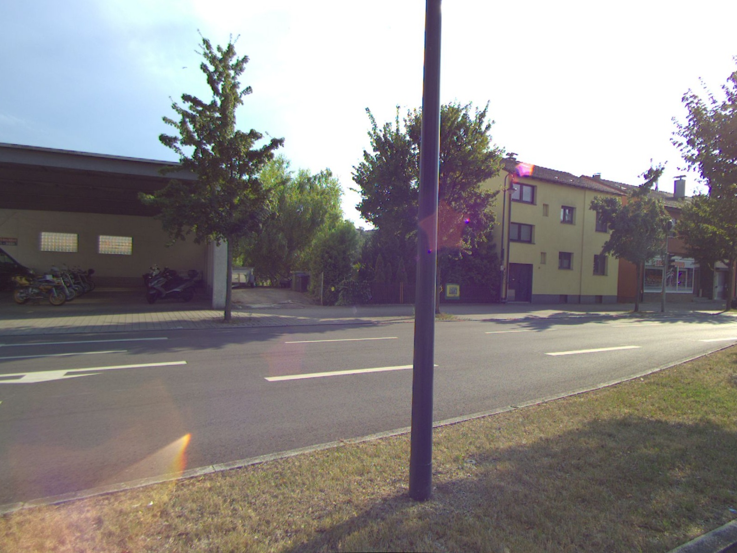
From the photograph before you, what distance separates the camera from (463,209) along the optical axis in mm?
18356

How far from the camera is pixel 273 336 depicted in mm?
10824

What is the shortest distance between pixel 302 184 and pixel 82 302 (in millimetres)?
16212

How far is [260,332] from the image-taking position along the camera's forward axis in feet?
37.9

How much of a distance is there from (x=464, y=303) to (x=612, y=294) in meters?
17.6

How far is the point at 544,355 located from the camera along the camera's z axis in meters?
8.88

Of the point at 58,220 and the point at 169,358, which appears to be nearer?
the point at 169,358

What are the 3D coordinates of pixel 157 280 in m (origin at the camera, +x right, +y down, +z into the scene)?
(-8.46, 0.15, 18.66)

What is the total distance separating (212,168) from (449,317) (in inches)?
372

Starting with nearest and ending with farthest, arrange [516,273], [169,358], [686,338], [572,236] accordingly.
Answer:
[169,358] < [686,338] < [516,273] < [572,236]

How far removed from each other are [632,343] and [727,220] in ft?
13.9

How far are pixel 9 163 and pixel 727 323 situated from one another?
28.0 meters

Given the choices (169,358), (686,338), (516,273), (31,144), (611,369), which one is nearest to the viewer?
(611,369)

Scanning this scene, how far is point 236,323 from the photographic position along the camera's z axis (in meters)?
13.5

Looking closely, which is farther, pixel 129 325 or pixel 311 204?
pixel 311 204

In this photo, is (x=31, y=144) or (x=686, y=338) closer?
(x=686, y=338)

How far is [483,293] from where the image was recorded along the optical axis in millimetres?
24920

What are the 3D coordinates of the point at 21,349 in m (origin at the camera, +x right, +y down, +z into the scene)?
(-6.40, 1.29, 8.65)

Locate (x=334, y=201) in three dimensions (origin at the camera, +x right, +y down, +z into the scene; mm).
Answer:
(-2165, -4578, 29048)

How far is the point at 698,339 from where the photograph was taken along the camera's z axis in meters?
11.4

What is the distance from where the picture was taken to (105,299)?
1839cm

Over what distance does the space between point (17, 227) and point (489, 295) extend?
30.7 metres

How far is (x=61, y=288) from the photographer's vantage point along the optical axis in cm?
1720
